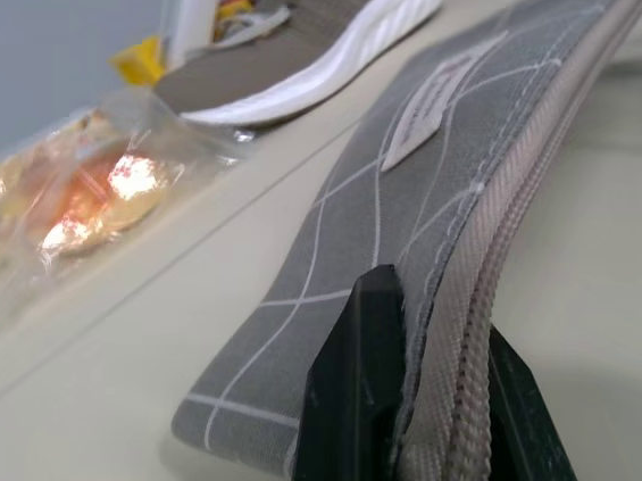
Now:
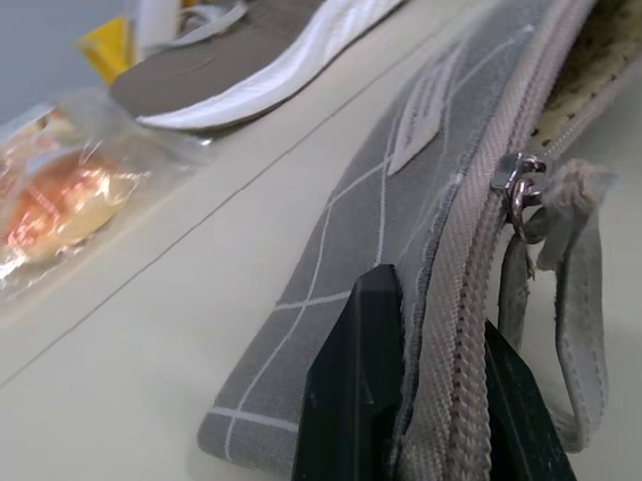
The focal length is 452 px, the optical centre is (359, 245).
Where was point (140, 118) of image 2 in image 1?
[183, 114]
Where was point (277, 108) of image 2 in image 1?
[315, 108]
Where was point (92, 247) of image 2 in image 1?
[134, 234]
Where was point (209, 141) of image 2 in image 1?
[251, 136]
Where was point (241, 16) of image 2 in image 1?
[284, 20]
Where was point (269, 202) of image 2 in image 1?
[322, 180]
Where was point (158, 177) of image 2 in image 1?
[200, 169]
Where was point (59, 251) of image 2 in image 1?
[106, 235]
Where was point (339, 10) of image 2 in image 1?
[373, 20]
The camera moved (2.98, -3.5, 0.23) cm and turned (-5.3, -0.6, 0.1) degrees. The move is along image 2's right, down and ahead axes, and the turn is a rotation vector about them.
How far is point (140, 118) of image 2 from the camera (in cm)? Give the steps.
Same point in image 1: (183, 114)
Lens distortion: small
Without the rotation = (183, 114) rotated by (5.3, 0.6, -0.1) degrees = (183, 68)
Shift in y = 68 − 118 = -50 px
Pixels from centre = 68 − 245 = -177 px
Depth = (focal length × move down − pixels from centre × move ahead) ÷ shift = (452 × (-3.5) − (-177) × 0.23) ÷ (-50) = (-1582 − (-40.71)) ÷ (-50) = -1541.29 ÷ (-50) = 30.8 cm
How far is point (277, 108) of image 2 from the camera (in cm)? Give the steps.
Same point in image 1: (315, 108)
Lens distortion: small
Without the rotation = (315, 108) rotated by (5.3, 0.6, -0.1) degrees = (318, 61)
Shift in y = 61 − 108 = -47 px
Pixels from centre = 61 − 245 = -184 px
Depth = (focal length × move down − pixels from centre × move ahead) ÷ shift = (452 × (-3.5) − (-184) × 0.23) ÷ (-47) = (-1582 − (-42.32)) ÷ (-47) = -1539.68 ÷ (-47) = 32.8 cm
